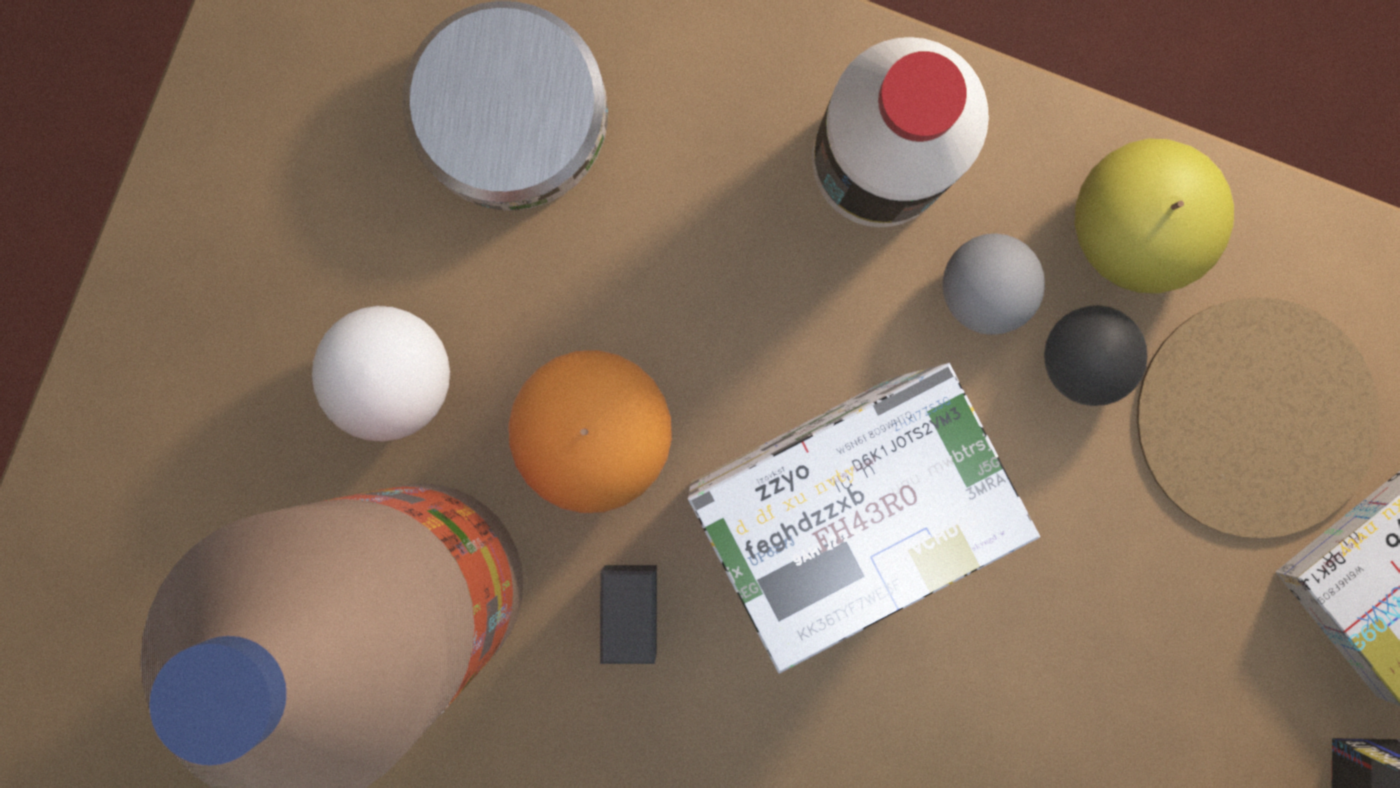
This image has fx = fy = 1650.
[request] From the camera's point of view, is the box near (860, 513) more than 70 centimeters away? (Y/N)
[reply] N
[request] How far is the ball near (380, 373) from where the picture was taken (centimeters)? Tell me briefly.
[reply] About 66.4 centimeters from the camera.
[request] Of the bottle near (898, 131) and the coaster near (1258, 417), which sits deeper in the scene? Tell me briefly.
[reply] The coaster is deeper.
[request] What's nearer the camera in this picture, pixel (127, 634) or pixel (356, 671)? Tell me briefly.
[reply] That's pixel (356, 671).
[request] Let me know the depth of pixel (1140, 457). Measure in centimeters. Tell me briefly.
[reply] The camera is 72.0 centimeters from pixel (1140, 457).
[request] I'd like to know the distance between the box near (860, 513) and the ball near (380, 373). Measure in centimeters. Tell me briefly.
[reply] Just about 22.2 centimeters.
